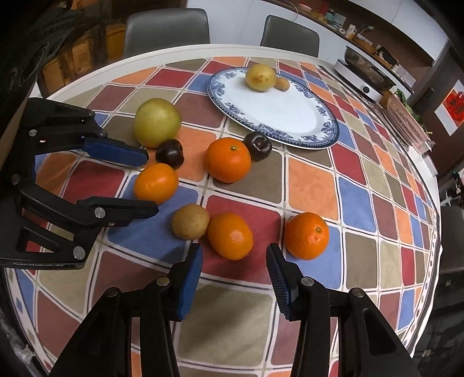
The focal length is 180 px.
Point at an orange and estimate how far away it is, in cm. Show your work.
Position in the image: (229, 235)
Opposite edges: (217, 215), (242, 257)
Span in pixels = sqrt((242 - 217)**2 + (257 - 215)**2) = 49 px
Actual span ~ 3.5 cm
Depth = focal length * actual span / span in pixels = 180 * 3.5 / 49 = 12.9 cm
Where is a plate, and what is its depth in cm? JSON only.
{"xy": [293, 117], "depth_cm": 23.6}
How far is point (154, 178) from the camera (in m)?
0.122
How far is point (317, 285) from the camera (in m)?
0.073
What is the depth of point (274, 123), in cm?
21.7
